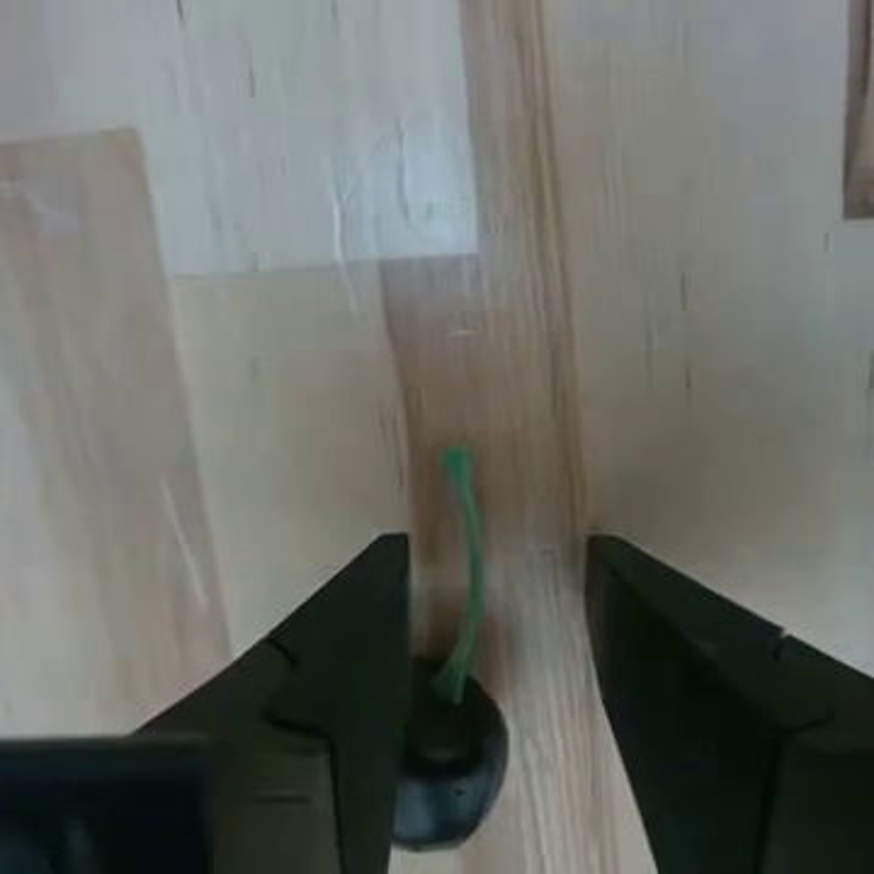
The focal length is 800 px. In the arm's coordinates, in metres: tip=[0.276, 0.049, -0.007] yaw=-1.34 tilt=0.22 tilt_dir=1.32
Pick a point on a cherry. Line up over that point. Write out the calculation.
Cherry: at (443, 758)
Spot straight below the gripper: (523, 558)
Offset right in the picture ≈ -0.009 m
Offset up in the picture ≈ -0.027 m
Picture right, in the arm's axes = (cos(yaw), sin(yaw)) = (cos(-1.34), sin(-1.34)) = (0.229, -0.973)
Picture up, in the arm's axes = (-sin(yaw), cos(yaw)) = (0.973, 0.229)
Move = offset right × picture right + offset up × picture up = -0.009 × (0.229, -0.973) + (-0.027) × (0.973, 0.229) = (-0.028, 0.003) m
Target = tip + move = (0.276, 0.049) + (-0.028, 0.003) = (0.248, 0.052) m
Length of the move = √((-0.028)² + 0.003²) = 0.028 m
Already lined up (within 0.02 m)? 0.028 ≥ 0.02, so no
